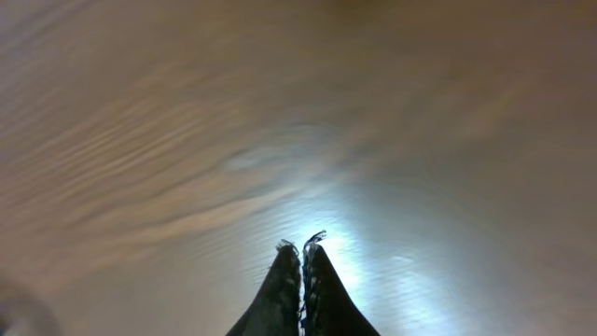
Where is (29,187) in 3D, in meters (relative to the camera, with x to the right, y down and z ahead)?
(-0.248, 0.019, 0.279)

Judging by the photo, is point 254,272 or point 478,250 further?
point 254,272

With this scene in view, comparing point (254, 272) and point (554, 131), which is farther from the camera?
point (254, 272)

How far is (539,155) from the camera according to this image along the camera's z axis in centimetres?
19.9

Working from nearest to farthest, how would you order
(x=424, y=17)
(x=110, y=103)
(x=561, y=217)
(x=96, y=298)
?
1. (x=424, y=17)
2. (x=561, y=217)
3. (x=110, y=103)
4. (x=96, y=298)

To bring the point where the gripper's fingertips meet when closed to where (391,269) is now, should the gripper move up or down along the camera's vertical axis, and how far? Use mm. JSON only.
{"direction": "down", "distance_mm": 48}

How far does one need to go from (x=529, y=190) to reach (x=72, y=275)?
412mm

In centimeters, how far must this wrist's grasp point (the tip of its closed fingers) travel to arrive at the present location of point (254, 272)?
18.4

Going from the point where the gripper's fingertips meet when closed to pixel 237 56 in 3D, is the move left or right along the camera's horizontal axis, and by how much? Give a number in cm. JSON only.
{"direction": "left", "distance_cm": 4.1}

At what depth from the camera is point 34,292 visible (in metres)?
0.322

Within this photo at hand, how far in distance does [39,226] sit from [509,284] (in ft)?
1.375

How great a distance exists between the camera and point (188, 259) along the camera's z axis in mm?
274

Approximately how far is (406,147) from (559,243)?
130 mm

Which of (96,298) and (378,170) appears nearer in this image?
(378,170)

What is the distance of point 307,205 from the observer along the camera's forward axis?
23.8 centimetres

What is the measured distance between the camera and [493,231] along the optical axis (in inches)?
8.64

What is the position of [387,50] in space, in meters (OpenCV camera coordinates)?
(0.059, -0.075, 0.195)

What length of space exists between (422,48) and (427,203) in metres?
0.108

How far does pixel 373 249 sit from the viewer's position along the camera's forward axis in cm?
24.0

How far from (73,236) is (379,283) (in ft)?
0.942

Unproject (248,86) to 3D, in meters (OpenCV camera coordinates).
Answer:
(-0.034, -0.057, 0.217)

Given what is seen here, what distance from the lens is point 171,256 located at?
0.906ft

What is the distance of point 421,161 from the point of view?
21.3 centimetres

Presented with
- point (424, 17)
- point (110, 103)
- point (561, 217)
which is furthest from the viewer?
point (110, 103)

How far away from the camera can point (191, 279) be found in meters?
0.280

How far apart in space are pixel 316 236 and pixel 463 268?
0.115 meters

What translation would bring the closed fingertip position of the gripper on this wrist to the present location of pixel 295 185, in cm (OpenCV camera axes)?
(0.0, -2.0, 14.0)
